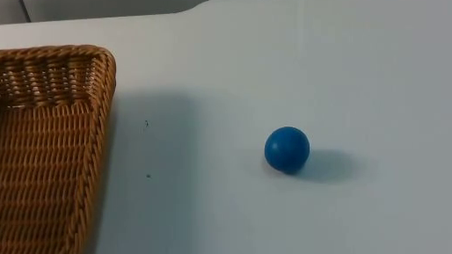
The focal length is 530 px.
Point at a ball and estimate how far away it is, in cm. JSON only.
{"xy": [286, 148], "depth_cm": 48.5}
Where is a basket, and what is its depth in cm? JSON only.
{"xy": [102, 88], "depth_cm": 50.8}
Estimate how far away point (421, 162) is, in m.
0.498
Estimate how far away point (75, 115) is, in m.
0.570
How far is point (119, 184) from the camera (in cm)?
51.4
